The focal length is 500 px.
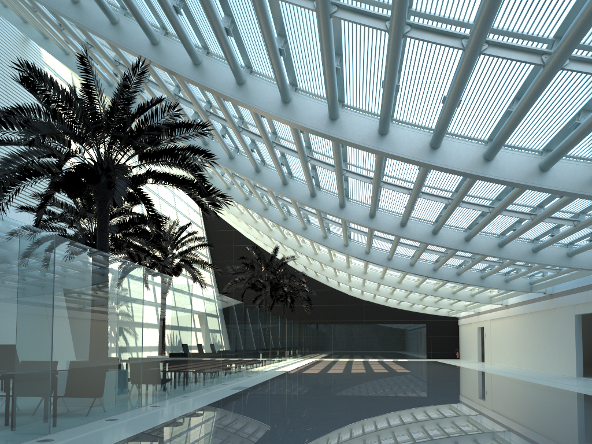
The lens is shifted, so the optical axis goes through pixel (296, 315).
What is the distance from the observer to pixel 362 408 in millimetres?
9685

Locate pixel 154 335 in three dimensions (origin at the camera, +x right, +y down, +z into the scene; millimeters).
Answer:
(-2816, 395, 10043)

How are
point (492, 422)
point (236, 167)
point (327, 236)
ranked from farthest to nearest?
1. point (327, 236)
2. point (236, 167)
3. point (492, 422)

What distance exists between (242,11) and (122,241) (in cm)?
1106

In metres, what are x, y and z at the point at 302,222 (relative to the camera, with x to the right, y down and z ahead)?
(0.24, -3.77, 20.32)

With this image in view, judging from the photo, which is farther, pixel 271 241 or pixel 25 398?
pixel 271 241

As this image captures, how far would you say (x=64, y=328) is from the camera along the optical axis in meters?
6.93

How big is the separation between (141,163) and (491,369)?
18575mm

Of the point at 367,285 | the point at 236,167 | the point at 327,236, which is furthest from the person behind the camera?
the point at 367,285

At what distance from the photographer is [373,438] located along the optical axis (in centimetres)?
663

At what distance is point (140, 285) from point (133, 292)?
1.15ft

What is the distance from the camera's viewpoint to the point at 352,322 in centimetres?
3978

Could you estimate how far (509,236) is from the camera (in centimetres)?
1359

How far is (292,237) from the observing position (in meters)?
28.8

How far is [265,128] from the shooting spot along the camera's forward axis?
37.9 ft

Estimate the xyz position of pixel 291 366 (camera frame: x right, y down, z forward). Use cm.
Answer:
(-26, 269, 2686)

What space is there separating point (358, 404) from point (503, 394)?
4421mm

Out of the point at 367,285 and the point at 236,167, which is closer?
the point at 236,167

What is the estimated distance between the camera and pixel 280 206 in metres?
19.6

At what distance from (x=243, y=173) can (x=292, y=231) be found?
6294mm

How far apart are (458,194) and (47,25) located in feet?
40.4

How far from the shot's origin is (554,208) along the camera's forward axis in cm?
1057

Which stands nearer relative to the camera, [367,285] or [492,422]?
[492,422]
